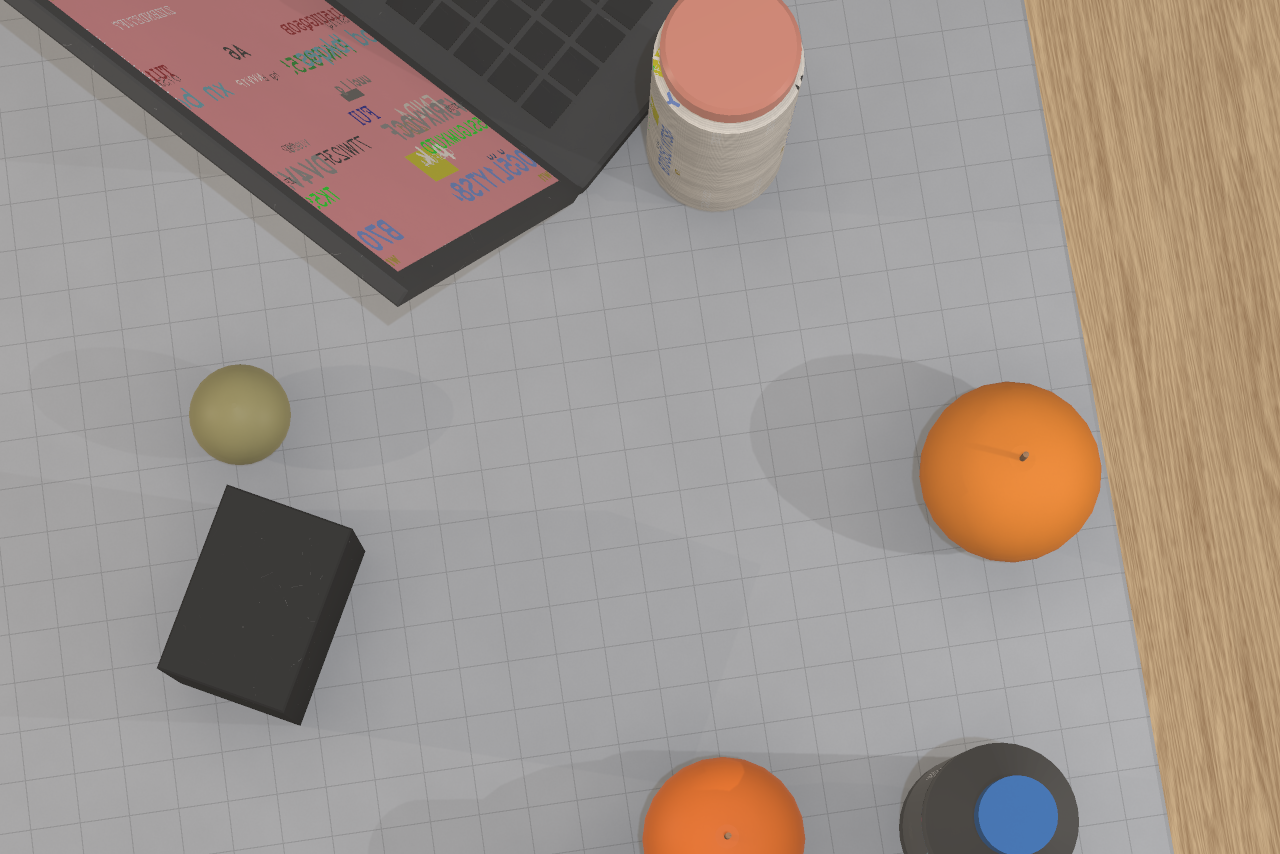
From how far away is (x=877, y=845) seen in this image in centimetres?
122.8

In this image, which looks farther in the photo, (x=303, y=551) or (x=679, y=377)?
(x=679, y=377)

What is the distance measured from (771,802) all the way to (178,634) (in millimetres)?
248

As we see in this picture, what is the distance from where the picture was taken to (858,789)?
1232mm

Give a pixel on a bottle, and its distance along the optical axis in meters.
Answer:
(991,805), 1.093 meters

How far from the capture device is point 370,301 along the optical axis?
126.4cm

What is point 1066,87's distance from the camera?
210.6 cm

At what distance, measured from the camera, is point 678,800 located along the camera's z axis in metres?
1.177

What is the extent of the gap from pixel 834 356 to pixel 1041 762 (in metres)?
0.220

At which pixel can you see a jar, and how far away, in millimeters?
[722,99], 1127 millimeters

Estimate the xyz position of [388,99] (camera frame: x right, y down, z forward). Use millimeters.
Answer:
(-106, -137, 1219)

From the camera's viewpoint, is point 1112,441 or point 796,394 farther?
point 1112,441

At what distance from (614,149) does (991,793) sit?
344 mm

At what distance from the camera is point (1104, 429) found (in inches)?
81.22

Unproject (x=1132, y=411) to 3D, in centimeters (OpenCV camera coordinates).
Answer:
(35.0, -1.1, 206.5)

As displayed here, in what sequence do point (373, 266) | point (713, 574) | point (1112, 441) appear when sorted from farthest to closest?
point (1112, 441)
point (713, 574)
point (373, 266)

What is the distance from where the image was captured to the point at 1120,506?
6.737ft

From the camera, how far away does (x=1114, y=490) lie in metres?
2.055

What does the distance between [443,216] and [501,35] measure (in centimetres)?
14.7
